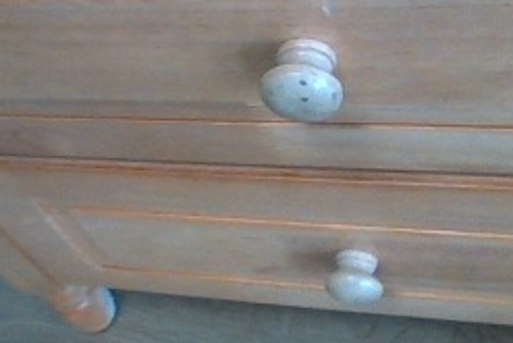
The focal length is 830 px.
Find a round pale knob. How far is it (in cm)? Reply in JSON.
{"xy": [354, 283], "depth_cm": 35.1}
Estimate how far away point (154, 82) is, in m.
0.280
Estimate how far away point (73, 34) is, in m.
0.266
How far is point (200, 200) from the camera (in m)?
0.349
